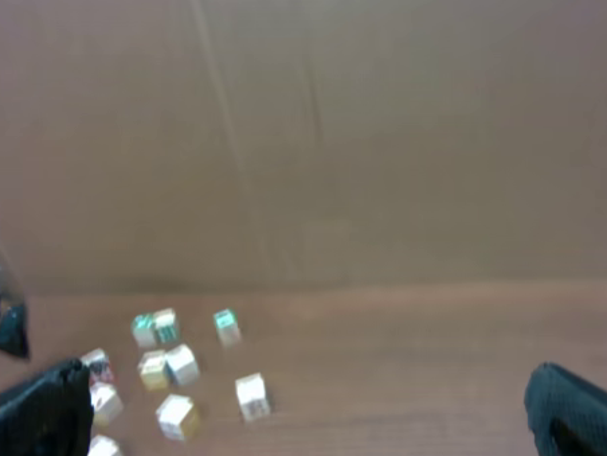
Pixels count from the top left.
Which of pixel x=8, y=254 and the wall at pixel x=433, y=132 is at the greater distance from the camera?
For pixel x=8, y=254 versus the wall at pixel x=433, y=132, the deeper object is pixel x=8, y=254.
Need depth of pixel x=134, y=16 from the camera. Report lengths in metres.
The depth of pixel x=134, y=16 is 0.627 m.
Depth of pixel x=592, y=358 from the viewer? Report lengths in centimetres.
The distance from the camera to pixel x=592, y=358 is 47.2 cm.
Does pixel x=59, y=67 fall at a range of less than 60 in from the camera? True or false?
True.
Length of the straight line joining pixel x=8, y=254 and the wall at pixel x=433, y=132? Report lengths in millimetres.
The vector from pixel x=8, y=254 to the wall at pixel x=433, y=132 has a length of 906 mm.
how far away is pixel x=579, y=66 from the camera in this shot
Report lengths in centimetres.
Seen from the camera, pixel x=579, y=66 lies at a depth of 49.8 cm.
